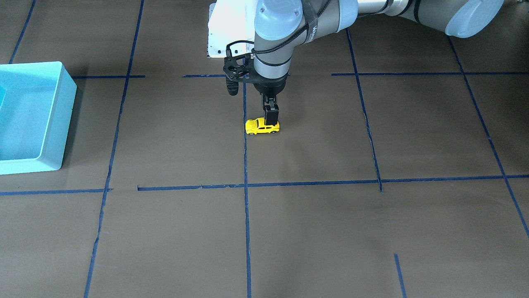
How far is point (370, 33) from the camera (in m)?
1.11
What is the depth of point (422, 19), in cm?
72.2
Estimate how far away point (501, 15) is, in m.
1.19
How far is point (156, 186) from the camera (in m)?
0.82
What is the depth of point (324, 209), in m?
0.81
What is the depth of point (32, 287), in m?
0.70
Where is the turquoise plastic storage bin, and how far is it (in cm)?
(37, 99), 91.8 cm
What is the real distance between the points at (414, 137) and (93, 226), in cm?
99.2
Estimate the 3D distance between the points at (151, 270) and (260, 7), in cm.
66.5
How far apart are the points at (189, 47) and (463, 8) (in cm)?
82.1
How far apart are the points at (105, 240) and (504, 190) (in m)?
1.16
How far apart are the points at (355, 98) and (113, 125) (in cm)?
79.6
